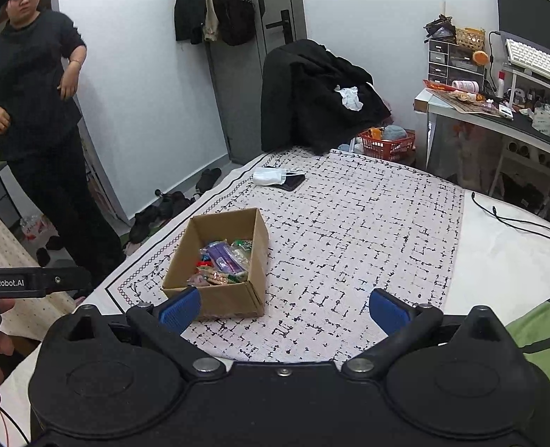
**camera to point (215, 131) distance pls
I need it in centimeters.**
184.3

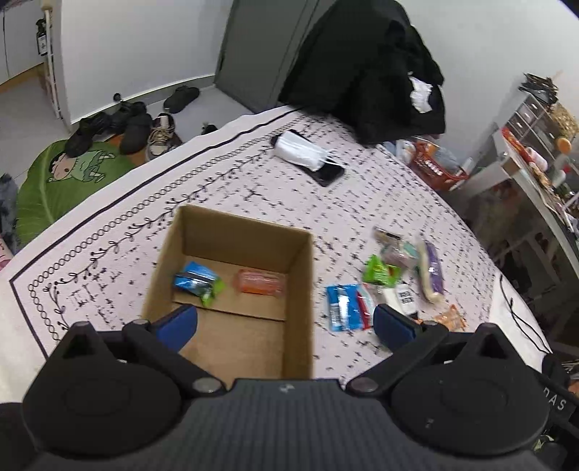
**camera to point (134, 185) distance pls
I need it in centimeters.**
37.9

